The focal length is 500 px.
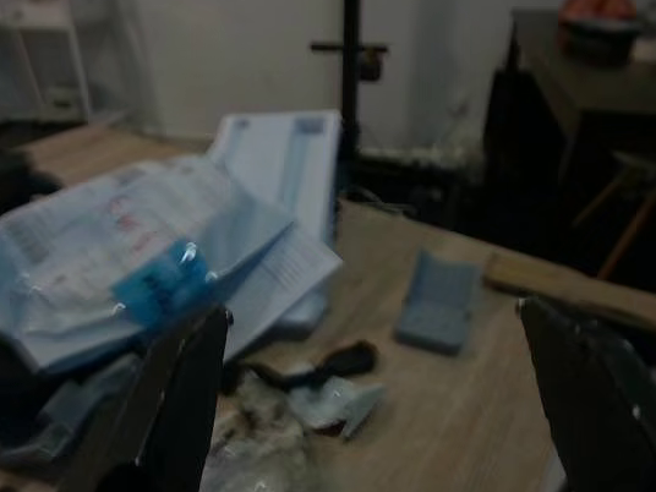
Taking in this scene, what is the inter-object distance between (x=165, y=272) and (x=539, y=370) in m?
0.254

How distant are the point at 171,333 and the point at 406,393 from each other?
0.778ft

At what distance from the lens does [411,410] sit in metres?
0.292

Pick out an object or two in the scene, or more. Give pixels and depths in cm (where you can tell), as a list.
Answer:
- black scrap [323,367]: 30.7 cm
- crumpled clear wrapper [263,463]

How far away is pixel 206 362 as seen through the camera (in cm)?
9.3

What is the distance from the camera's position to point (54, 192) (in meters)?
0.388

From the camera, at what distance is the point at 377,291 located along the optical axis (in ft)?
1.251

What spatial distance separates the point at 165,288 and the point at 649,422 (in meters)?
0.278

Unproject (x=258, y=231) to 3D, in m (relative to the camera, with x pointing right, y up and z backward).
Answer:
(-0.048, 0.010, -0.351)

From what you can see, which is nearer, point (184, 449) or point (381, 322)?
point (184, 449)

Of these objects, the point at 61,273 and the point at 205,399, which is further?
the point at 61,273

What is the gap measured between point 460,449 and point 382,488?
0.160 ft

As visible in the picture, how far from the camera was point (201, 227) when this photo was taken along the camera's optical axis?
1.090 feet

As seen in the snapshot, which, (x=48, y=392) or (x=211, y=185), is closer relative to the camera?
(x=48, y=392)

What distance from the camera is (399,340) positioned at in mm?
337

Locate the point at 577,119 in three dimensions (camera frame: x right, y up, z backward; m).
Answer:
(0.398, 0.202, -0.797)

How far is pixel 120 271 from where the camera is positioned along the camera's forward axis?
0.312 meters

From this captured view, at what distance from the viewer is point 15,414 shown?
0.274 m
